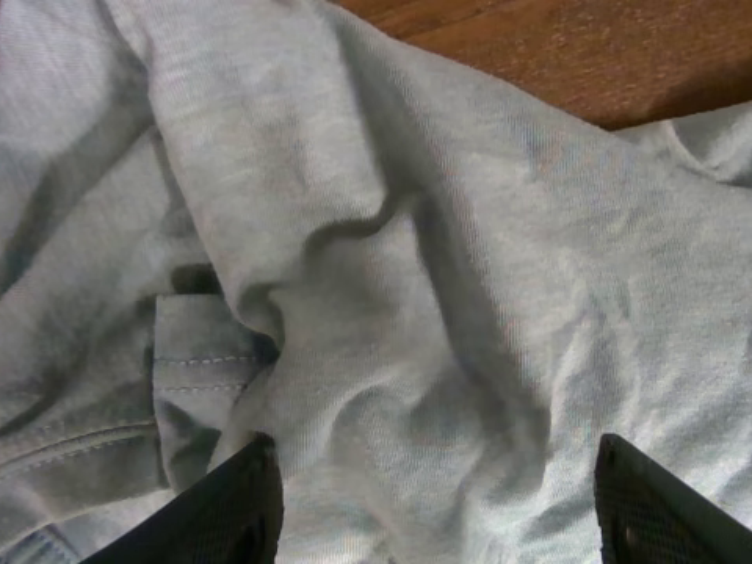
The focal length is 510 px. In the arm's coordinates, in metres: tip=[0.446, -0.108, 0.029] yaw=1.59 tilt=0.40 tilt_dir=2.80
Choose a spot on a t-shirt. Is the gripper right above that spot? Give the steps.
T-shirt: at (567, 314)
Spot straight below the gripper: (431, 445)
Offset right in the picture ≈ 0.031 m
Offset up in the picture ≈ 0.025 m
Picture right, in the arm's axes = (cos(yaw), sin(yaw)) = (cos(1.59), sin(1.59)) = (-0.019, 1.000)
Picture up, in the arm's axes = (-sin(yaw), cos(yaw)) = (-1.000, -0.019)
Move = offset right × picture right + offset up × picture up = 0.031 × (-0.019, 1.000) + 0.025 × (-1.000, -0.019) = (-0.026, 0.031) m
Target = tip + move = (0.446, -0.108) + (-0.026, 0.031) = (0.420, -0.077) m
Distance to move = √((-0.026)² + 0.031²) = 0.040 m
Lined up (within 0.02 m)? 0.040 ≥ 0.02, so no
